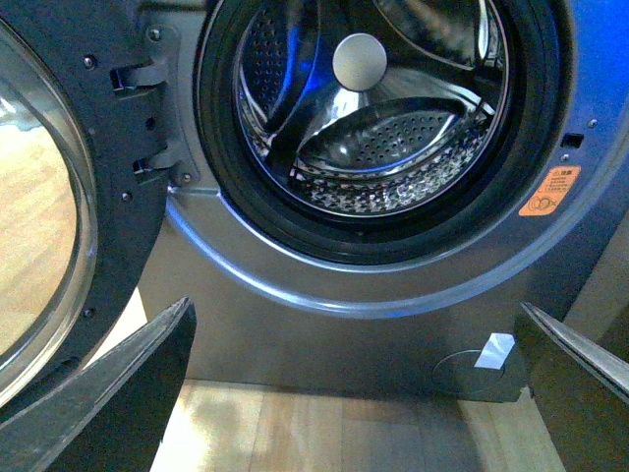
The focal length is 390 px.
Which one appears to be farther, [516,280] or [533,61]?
[516,280]

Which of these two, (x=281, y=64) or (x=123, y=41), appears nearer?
(x=123, y=41)

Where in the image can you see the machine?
(323,334)

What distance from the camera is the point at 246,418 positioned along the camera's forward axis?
2.111ft

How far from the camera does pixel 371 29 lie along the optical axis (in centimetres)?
74.8

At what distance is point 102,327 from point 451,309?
42.9 cm

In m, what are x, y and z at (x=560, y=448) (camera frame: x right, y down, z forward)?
(0.053, 0.045, 0.084)

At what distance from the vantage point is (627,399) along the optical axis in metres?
0.07

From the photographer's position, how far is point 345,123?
0.85m

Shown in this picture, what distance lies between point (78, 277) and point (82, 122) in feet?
0.43

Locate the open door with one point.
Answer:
(49,196)

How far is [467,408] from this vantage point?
0.67 meters

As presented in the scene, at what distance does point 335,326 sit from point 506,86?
37.5cm

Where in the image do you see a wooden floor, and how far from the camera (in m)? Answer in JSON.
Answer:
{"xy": [334, 433], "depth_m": 0.630}

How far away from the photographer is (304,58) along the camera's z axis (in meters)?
0.78

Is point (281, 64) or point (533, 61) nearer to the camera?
point (533, 61)

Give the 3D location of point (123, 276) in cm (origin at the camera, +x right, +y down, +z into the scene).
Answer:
(-19.9, 3.7, 40.6)

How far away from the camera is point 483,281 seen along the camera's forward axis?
50.9 centimetres

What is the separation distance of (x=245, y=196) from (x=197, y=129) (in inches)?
3.81

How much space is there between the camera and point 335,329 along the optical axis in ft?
1.90
